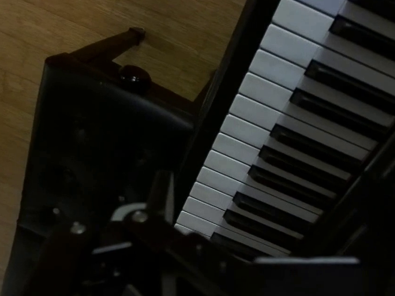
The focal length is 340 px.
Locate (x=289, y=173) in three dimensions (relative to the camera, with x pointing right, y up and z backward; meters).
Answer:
(0.097, -0.027, -0.362)

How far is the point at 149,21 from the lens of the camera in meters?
1.084

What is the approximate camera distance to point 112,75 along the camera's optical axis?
0.705 metres

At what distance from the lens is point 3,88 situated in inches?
52.16

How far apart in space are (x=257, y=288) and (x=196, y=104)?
723 millimetres

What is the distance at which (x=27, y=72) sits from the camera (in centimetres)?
127.0

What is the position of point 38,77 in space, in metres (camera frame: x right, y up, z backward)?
(-0.584, 0.259, -1.270)

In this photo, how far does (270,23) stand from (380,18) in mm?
88

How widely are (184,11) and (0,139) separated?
0.969 metres

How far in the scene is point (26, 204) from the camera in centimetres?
88.5

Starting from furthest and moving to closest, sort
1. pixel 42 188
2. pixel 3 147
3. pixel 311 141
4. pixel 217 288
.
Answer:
pixel 3 147, pixel 42 188, pixel 311 141, pixel 217 288

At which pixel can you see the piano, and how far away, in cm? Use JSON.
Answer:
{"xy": [304, 117], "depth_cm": 33.3}

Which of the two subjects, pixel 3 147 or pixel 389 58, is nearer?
pixel 389 58

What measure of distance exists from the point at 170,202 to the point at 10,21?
1.305 metres

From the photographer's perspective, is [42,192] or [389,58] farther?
[42,192]

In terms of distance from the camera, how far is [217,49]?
3.551 ft

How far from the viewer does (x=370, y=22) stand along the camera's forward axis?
0.927 feet

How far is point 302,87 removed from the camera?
31.9 cm
